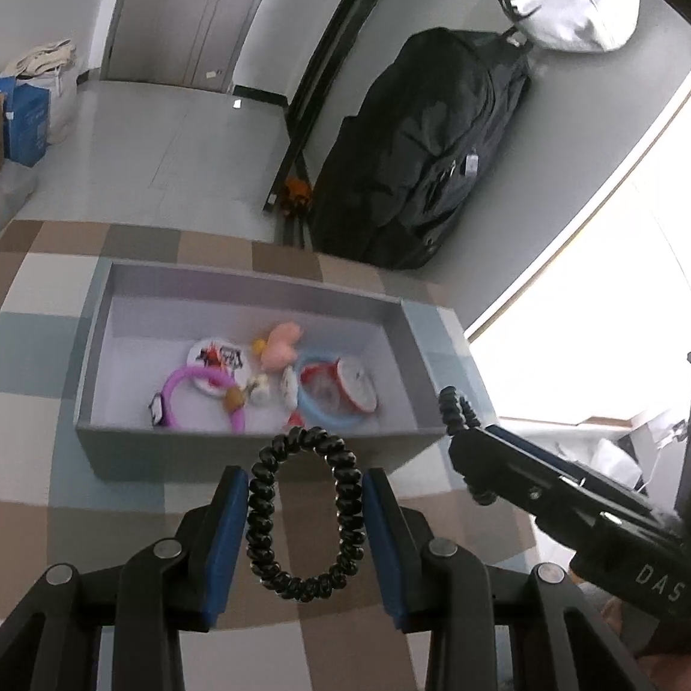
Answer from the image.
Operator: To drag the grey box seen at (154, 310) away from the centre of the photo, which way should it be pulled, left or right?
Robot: left
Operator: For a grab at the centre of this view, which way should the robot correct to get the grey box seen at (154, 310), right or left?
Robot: left
